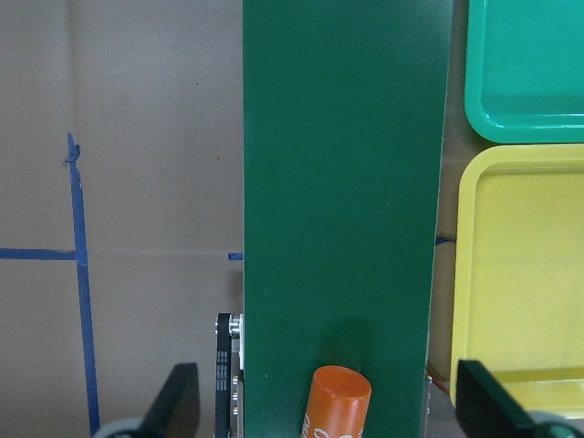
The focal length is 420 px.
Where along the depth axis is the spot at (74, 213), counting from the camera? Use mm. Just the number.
388
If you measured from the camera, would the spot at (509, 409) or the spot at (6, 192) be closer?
spot at (509, 409)
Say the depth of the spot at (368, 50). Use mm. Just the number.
300
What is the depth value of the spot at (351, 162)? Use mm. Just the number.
314
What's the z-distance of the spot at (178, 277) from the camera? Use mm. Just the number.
400
